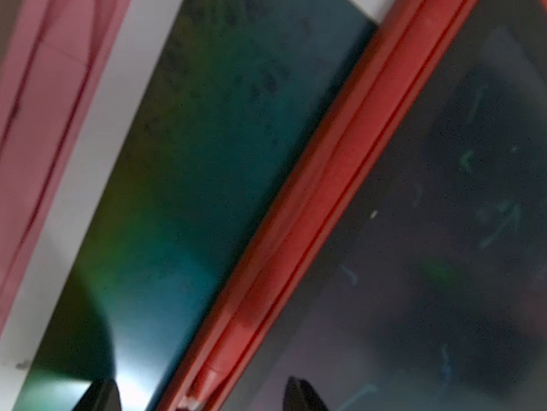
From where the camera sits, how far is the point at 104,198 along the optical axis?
0.08 metres

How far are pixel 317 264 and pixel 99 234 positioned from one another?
0.06 m

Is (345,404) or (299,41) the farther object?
(345,404)

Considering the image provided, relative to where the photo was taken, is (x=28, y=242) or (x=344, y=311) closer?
(x=28, y=242)

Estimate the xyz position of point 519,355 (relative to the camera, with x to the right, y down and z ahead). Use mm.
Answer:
(89, 54, 163)

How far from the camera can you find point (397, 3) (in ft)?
0.33

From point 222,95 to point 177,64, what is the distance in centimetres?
1.1

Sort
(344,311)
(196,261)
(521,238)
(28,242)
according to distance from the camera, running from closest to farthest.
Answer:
(28,242) → (196,261) → (344,311) → (521,238)

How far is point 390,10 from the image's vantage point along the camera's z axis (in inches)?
3.93

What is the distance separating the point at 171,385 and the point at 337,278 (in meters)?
0.05

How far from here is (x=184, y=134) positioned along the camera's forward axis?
0.08 meters

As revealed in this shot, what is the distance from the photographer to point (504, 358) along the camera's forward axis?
0.16m

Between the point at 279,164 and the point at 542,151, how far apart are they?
82 millimetres

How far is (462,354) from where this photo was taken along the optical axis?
147 mm

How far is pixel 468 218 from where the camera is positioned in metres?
0.13

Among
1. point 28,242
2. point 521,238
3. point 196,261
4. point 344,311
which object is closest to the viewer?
point 28,242

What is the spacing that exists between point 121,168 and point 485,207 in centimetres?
10.5

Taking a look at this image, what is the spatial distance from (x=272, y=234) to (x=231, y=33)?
44mm

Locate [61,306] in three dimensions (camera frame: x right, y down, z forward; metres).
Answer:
(-0.048, 0.021, 0.079)

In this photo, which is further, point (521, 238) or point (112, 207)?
point (521, 238)

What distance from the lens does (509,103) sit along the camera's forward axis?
0.391ft

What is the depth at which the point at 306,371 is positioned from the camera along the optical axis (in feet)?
0.38

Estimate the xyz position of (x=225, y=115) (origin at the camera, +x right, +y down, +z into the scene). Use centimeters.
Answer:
(-1.1, -1.9, 8.8)
